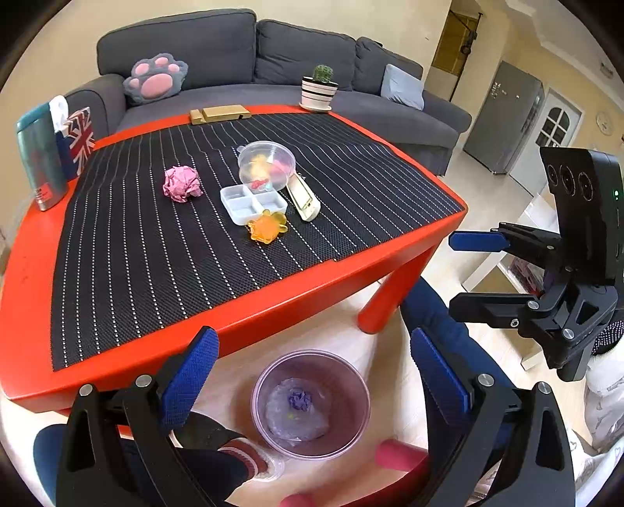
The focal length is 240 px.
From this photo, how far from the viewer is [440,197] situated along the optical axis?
0.358 meters

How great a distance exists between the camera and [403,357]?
659mm

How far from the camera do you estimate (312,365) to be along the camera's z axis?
0.463 metres

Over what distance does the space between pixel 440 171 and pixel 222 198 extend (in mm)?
1882

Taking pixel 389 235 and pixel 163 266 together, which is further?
pixel 389 235

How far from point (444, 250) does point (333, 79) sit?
3.769ft

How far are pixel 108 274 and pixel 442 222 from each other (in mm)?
398

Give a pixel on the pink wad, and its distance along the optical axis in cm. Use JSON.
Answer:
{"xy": [181, 183], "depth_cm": 21.0}

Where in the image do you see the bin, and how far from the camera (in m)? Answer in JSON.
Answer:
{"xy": [312, 402], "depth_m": 0.508}

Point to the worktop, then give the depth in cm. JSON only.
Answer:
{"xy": [273, 308], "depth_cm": 17.2}

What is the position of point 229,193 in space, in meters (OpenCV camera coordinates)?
(-0.090, -0.075, 0.235)

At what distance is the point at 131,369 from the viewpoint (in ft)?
0.389

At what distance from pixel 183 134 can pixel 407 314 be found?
637 mm

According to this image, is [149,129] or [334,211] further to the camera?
[149,129]

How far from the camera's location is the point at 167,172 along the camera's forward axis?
0.681 feet

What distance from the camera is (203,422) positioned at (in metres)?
0.416

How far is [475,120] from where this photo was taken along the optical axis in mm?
2364

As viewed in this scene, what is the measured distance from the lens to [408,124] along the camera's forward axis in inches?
41.85

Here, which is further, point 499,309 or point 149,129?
point 149,129

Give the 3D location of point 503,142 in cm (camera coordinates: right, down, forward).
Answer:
(259.6, -167.0, 219.8)
